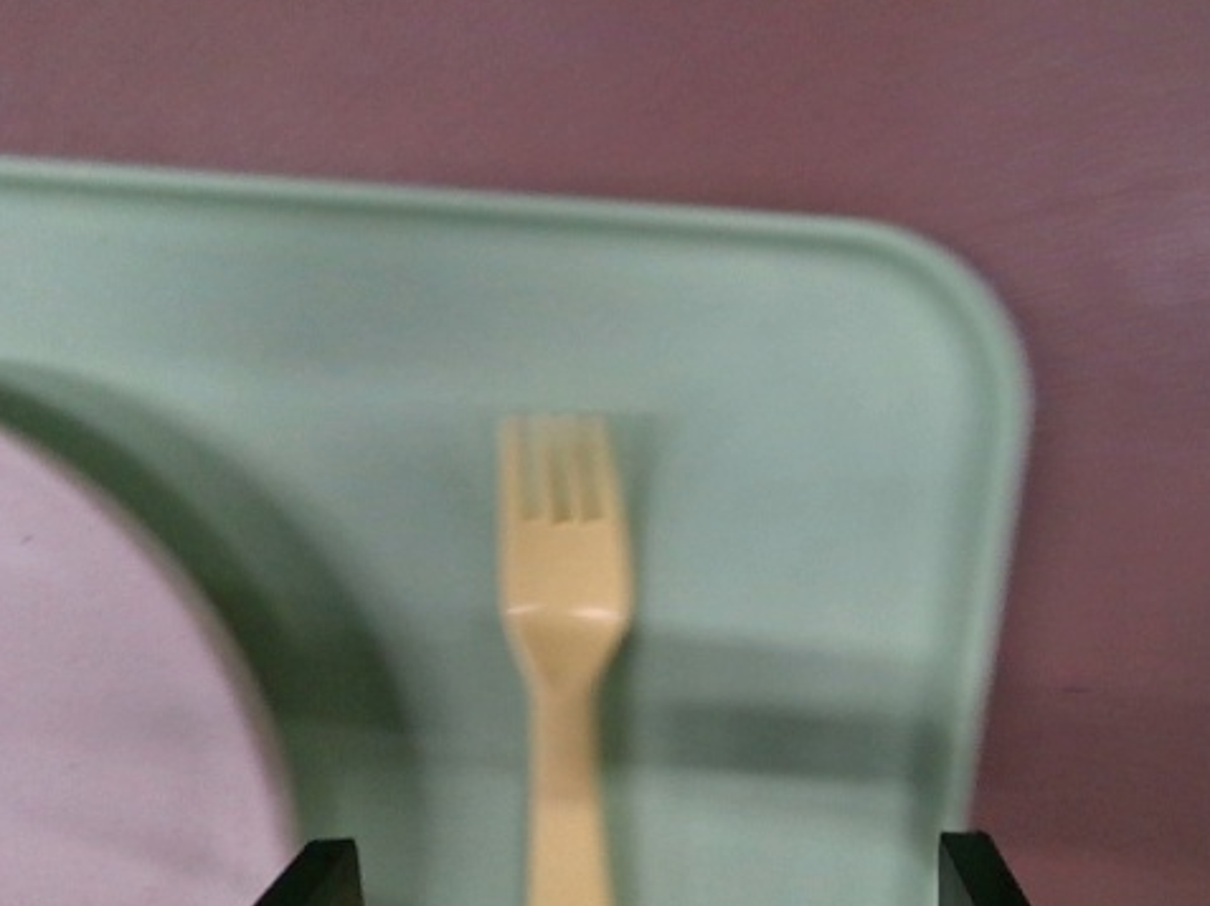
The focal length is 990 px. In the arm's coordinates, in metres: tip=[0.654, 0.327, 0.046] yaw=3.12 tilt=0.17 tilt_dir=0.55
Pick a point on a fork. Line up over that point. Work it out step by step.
Fork: pixel (566, 551)
Going straight down, the gripper lands at: (693, 734)
Error right in the image ~ -0.024 m
Error up in the image ~ 0.039 m
Image right, in the arm's axes = (cos(yaw), sin(yaw)) = (cos(3.12), sin(3.12)) = (-1.000, 0.022)
Image up, in the arm's axes = (-sin(yaw), cos(yaw)) = (-0.022, -1.000)
Move = error right * image right + error up * image up = -0.024 * (-1.000, 0.022) + 0.039 * (-0.022, -1.000) = (0.023, -0.040) m
Target = tip + move = (0.654, 0.327) + (0.023, -0.040) = (0.677, 0.287) m
Distance to move = sqrt(0.023**2 + (-0.040)**2) = 0.046 m
Lined up before the move (within 0.02 m)? 0.046 >= 0.02, so no
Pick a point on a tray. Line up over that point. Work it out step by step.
Tray: pixel (285, 364)
Going straight down, the gripper lands at: (693, 734)
Error right in the image ~ -0.083 m
Error up in the image ~ 0.077 m
Image right, in the arm's axes = (cos(yaw), sin(yaw)) = (cos(3.12), sin(3.12)) = (-1.000, 0.022)
Image up, in the arm's axes = (-sin(yaw), cos(yaw)) = (-0.022, -1.000)
Move = error right * image right + error up * image up = -0.083 * (-1.000, 0.022) + 0.077 * (-0.022, -1.000) = (0.081, -0.079) m
Target = tip + move = (0.654, 0.327) + (0.081, -0.079) = (0.735, 0.248) m
Distance to move = sqrt(0.081**2 + (-0.079)**2) = 0.113 m
Lined up before the move (within 0.02 m)? 0.113 >= 0.02, so no
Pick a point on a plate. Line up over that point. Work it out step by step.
Plate: pixel (97, 813)
Going straight down, the gripper lands at: (693, 734)
Error right in the image ~ -0.141 m
Error up in the image ~ -0.027 m
Image right, in the arm's axes = (cos(yaw), sin(yaw)) = (cos(3.12), sin(3.12)) = (-1.000, 0.022)
Image up, in the arm's axes = (-sin(yaw), cos(yaw)) = (-0.022, -1.000)
Move = error right * image right + error up * image up = -0.141 * (-1.000, 0.022) + (-0.027) * (-0.022, -1.000) = (0.142, 0.024) m
Target = tip + move = (0.654, 0.327) + (0.142, 0.024) = (0.796, 0.351) m
Distance to move = sqrt(0.142**2 + 0.024**2) = 0.144 m
Lined up before the move (within 0.02 m)? 0.144 >= 0.02, so no
